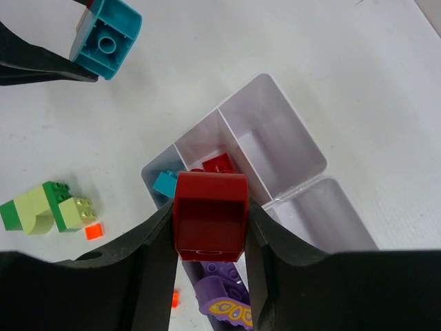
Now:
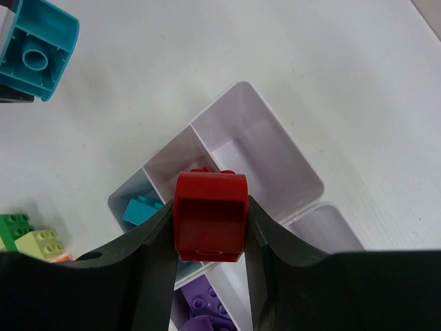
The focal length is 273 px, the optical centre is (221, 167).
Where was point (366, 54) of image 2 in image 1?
[380, 61]
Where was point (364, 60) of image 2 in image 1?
[377, 67]
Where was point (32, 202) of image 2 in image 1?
[73, 175]
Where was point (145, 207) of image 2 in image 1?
[173, 180]
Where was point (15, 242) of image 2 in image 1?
[59, 205]
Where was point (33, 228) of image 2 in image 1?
[73, 196]
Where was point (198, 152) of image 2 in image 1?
[220, 139]
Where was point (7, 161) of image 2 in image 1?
[55, 138]
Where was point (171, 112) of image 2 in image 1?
[199, 104]
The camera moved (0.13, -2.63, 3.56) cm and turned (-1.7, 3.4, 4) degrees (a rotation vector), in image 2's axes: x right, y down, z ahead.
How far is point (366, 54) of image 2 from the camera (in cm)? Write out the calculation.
Same point in image 1: (380, 61)
Lens distortion: small
With the camera's turn undone = (380, 61) rotated by (1.7, -3.4, -4) degrees = (353, 45)
Shift in x = 353 - 366 = -13 px
Pixels from centre = 353 - 221 = 132 px
Depth = (focal length * move right - pixels from centre * move ahead) / shift = (273 * 0.13 - 132 * 3.56) / (-13) = (35.49 - 469.92) / (-13) = -434.43 / (-13) = 33.4 cm
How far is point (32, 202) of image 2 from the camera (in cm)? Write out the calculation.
Same point in image 1: (73, 175)
Lens distortion: small
With the camera's turn undone = (73, 175) rotated by (1.7, -3.4, -4) degrees = (52, 178)
Shift in y = 178 - 202 = -24 px
Pixels from centre = 178 - 167 = 11 px
Depth = (focal length * move down - pixels from centre * move ahead) / shift = (273 * (-2.63) - 11 * 3.56) / (-24) = (-717.99 - 39.16) / (-24) = -757.15 / (-24) = 31.5 cm
